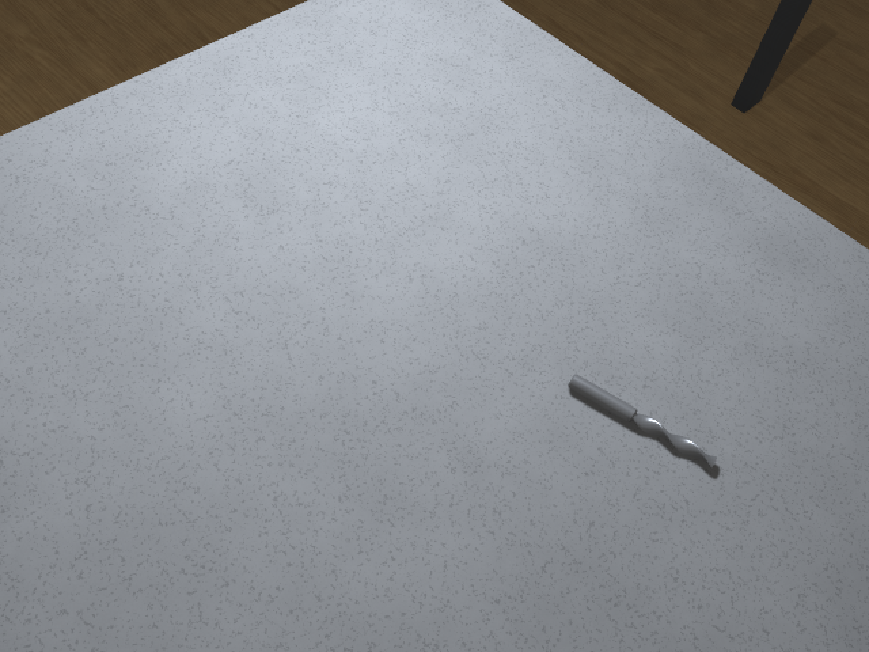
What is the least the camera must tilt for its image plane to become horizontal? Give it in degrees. about 38°
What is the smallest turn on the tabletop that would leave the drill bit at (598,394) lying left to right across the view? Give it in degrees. about 32°
